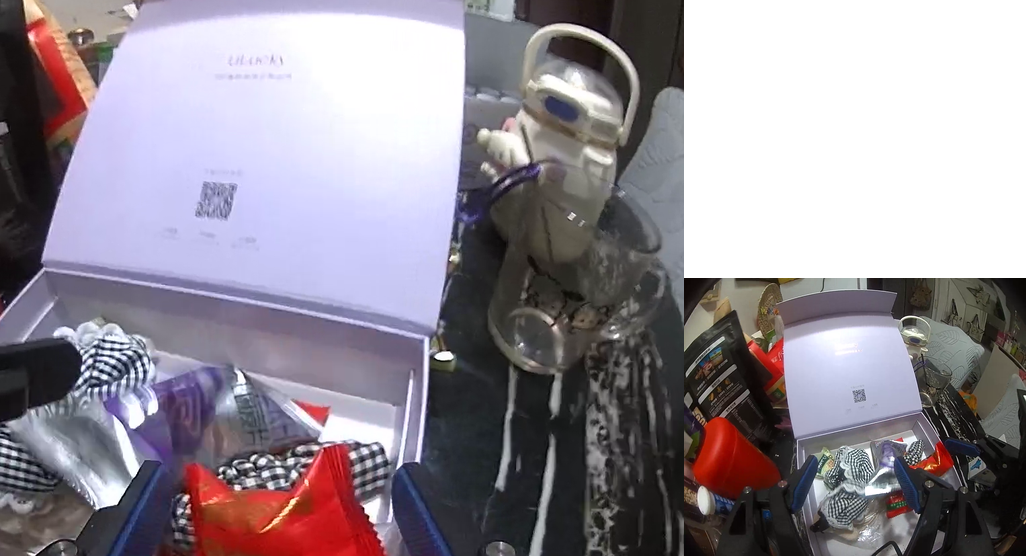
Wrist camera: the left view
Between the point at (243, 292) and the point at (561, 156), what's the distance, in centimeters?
23.9
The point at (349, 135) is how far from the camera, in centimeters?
19.5
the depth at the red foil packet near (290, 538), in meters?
0.093
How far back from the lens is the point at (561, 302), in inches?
7.8
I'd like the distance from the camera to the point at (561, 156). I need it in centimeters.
26.1
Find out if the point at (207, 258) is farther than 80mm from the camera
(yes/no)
yes
